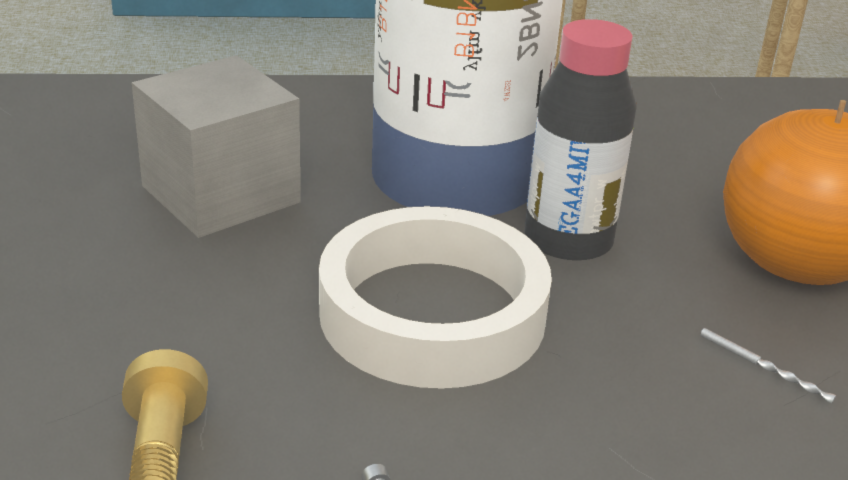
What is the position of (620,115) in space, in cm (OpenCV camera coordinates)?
(8.5, -5.4, 49.7)

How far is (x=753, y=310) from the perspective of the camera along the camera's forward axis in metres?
0.508

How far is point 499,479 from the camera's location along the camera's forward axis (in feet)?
1.360

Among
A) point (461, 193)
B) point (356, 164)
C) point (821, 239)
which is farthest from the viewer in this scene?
point (356, 164)

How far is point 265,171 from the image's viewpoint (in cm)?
54.2

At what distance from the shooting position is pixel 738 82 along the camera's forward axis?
705mm

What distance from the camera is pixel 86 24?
2454mm

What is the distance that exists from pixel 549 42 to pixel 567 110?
1.99 inches

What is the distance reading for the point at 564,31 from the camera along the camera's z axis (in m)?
0.494

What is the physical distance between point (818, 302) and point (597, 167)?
11.8cm

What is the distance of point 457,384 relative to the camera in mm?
454

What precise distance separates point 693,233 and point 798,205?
8.0 cm

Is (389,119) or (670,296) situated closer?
(670,296)

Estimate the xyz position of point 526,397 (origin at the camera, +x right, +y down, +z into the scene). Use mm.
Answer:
(40, 62, 452)

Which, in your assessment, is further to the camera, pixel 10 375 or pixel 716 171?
pixel 716 171

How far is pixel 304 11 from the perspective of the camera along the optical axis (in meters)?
2.527

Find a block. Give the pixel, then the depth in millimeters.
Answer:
[218,143], 516 millimeters

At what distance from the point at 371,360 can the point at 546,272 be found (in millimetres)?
85
